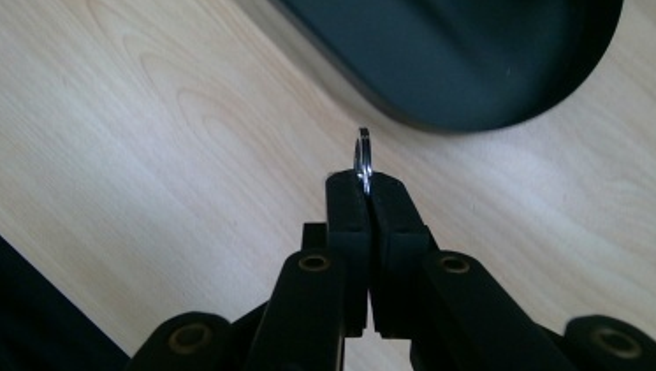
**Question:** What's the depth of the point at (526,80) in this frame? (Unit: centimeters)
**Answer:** Estimated at 22.6 cm.

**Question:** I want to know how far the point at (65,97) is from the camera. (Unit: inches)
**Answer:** The depth is 8.9 in.

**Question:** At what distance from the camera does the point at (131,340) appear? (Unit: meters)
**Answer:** It's about 0.233 m away.

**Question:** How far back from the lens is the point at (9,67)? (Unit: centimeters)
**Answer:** Looks like 22.6 cm.

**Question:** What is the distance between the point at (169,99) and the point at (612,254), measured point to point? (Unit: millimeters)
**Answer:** About 286 mm apart.

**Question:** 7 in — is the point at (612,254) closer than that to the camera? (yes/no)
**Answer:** No.

